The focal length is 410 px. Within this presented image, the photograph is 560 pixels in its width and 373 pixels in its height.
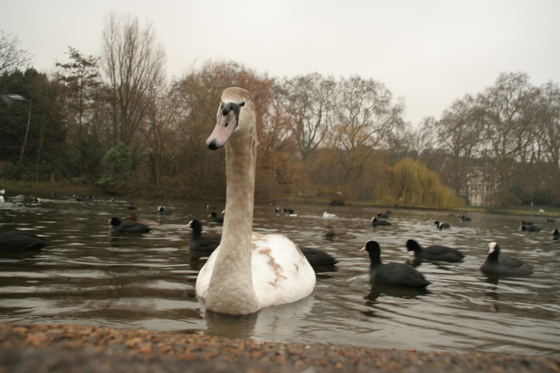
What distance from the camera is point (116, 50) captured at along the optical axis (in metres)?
31.7

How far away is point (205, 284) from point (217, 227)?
8.41 meters

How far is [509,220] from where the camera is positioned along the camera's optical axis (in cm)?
2550

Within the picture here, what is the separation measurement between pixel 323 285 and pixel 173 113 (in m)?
26.8

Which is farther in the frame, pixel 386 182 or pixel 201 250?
pixel 386 182

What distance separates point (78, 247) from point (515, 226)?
19.6 meters

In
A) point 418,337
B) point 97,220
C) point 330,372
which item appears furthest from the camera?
point 97,220

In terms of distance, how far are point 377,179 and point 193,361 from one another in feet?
124

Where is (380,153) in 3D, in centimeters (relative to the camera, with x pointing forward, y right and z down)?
(3891, 954, -316)

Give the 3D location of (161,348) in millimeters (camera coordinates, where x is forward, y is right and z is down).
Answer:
(1376, -395, 545)

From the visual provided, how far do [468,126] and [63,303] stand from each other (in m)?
43.9

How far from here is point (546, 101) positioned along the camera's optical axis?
1502 inches

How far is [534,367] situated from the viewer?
1319mm

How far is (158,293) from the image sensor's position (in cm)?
403

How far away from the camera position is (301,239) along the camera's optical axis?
10023 millimetres

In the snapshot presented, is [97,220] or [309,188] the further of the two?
[309,188]

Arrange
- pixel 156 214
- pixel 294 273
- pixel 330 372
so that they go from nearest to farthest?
1. pixel 330 372
2. pixel 294 273
3. pixel 156 214

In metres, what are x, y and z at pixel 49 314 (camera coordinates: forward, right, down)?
(3.10, -1.74, 0.96)

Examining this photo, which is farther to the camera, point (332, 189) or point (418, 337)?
point (332, 189)

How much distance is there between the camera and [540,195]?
48531 millimetres

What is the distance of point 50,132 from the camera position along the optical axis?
3034cm

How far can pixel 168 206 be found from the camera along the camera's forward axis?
20984mm

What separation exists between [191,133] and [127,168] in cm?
568
